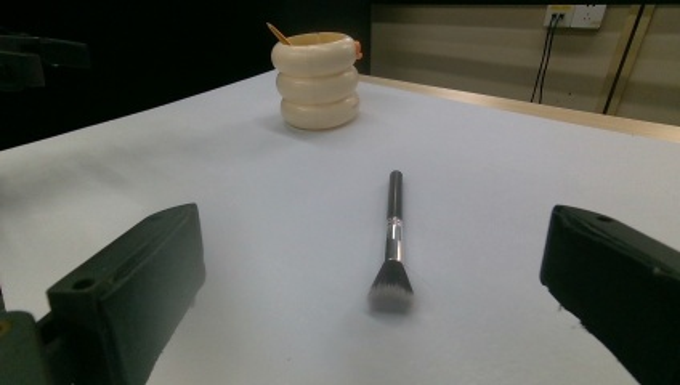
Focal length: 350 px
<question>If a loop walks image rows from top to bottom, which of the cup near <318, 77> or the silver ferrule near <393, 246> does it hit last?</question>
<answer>The silver ferrule</answer>
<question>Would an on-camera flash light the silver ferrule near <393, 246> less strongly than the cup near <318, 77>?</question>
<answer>No</answer>
